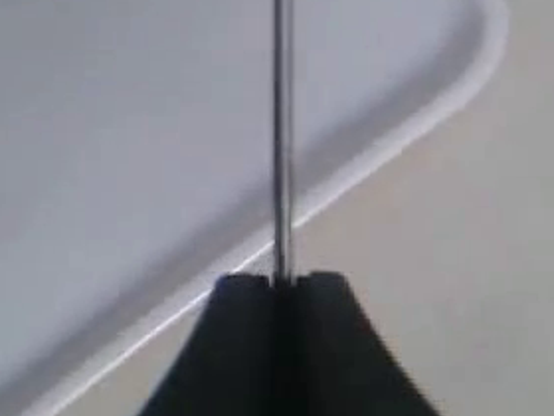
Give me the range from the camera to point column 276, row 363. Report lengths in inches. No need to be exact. I'd say 4 inches.
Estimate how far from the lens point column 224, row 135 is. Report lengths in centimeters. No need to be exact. Close to 30 centimeters.
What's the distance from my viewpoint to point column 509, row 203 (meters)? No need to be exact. Close to 0.27 meters.
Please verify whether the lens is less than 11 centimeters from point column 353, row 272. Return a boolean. false
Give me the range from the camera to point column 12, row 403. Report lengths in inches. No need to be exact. 11 inches.
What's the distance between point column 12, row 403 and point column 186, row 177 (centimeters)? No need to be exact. 8 centimeters
